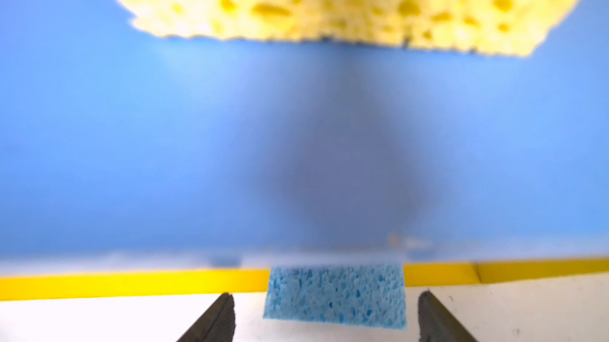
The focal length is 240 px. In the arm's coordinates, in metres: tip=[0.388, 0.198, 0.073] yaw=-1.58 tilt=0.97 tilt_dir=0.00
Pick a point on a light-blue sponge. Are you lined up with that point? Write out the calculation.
Light-blue sponge: at (336, 304)
Going straight down, the gripper lands at: (328, 306)
Error right in the image ≈ 0.004 m
Error up in the image ≈ 0.001 m
Image right, in the arm's axes = (cos(yaw), sin(yaw)) = (cos(-1.58), sin(-1.58)) = (-0.009, -1.000)
Image up, in the arm's axes = (-sin(yaw), cos(yaw)) = (1.000, -0.009)
Move = error right × image right + error up × image up = 0.004 × (-0.009, -1.000) + 0.001 × (1.000, -0.009) = (0.001, -0.004) m
Target = tip + move = (0.388, 0.198) + (0.001, -0.004) = (0.389, 0.194) m
Distance to move = √(0.001² + (-0.004)²) = 0.004 m
Lined up (within 0.02 m)? 0.004 < 0.02, so yes
